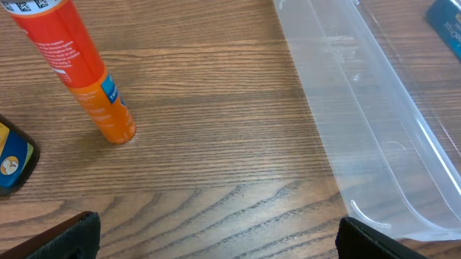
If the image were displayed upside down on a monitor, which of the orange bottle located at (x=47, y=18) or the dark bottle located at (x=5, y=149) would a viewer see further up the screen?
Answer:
the dark bottle
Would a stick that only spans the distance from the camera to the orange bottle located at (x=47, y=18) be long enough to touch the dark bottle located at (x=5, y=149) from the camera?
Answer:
no
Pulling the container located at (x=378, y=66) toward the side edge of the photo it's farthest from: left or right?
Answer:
left
